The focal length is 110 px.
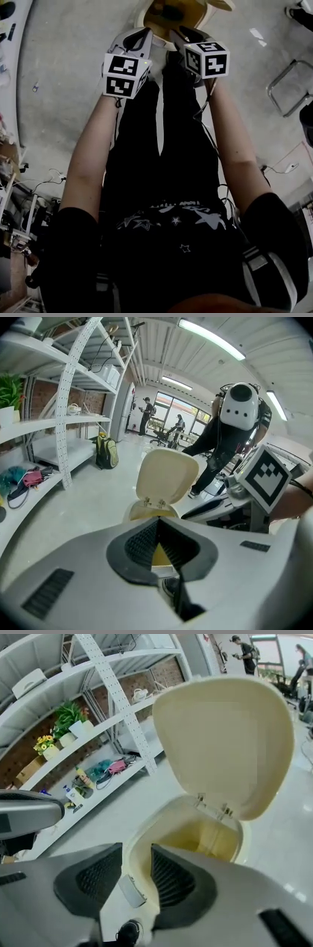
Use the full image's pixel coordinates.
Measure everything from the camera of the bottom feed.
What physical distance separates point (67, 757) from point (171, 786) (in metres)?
1.162

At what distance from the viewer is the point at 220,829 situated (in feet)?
0.796

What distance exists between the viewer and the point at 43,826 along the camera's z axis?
2.90 inches

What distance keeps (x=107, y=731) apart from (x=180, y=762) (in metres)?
1.246

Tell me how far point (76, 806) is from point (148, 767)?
2.374 ft

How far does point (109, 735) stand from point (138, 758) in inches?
21.34

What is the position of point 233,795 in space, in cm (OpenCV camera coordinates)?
(14.6, 1.0, 19.8)

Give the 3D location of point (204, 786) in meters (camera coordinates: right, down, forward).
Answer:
(0.104, -0.007, 0.240)

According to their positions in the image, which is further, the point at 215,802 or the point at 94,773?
the point at 94,773

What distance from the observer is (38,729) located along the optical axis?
67.1cm

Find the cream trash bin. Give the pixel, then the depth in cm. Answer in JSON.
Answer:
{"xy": [137, 851], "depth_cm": 25.3}

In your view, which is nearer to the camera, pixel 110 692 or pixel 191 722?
pixel 191 722

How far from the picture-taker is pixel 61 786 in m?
1.018

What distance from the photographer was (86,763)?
3.700ft

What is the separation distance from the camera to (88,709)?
3.033ft

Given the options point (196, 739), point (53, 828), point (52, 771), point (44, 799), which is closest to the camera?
point (44, 799)

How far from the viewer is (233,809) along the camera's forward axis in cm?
21.5

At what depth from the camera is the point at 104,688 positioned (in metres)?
0.949
